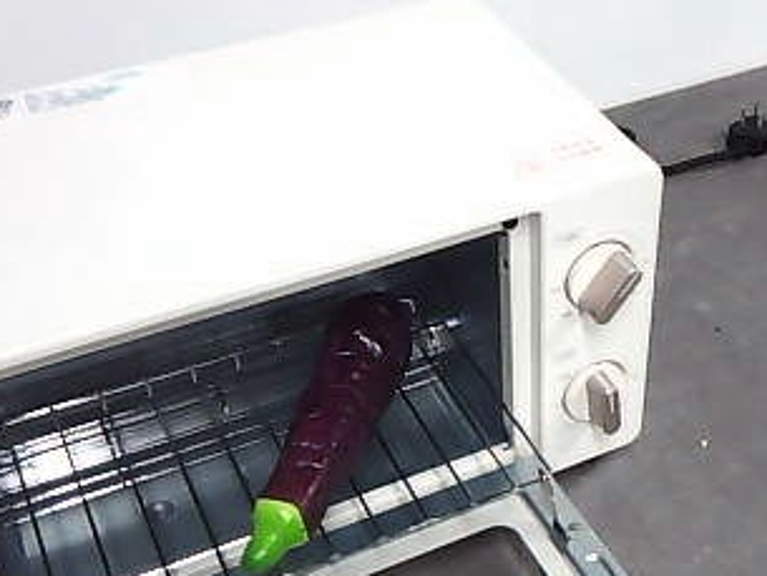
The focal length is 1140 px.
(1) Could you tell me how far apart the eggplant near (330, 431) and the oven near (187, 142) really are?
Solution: approximately 0.150 metres
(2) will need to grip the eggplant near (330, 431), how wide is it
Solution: approximately 0.034 metres
